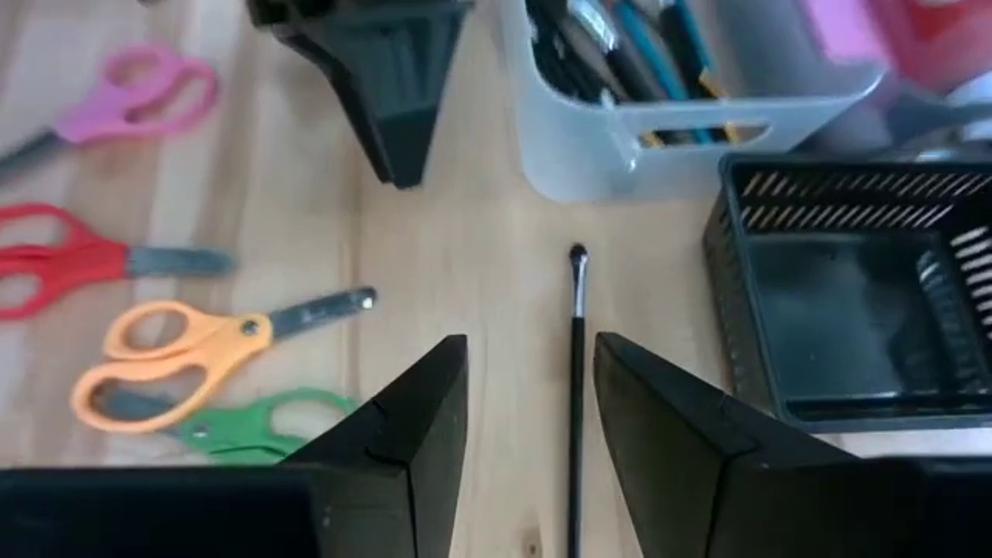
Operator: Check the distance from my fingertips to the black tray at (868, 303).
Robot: About 22.2 centimeters.
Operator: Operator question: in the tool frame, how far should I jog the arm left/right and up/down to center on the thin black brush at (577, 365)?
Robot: 2.6 centimeters right, then 6.1 centimeters down.
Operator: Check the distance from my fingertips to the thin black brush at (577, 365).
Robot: About 12.1 centimeters.
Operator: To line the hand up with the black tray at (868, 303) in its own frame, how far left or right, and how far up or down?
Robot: 17.4 centimeters right, then 4.4 centimeters down.
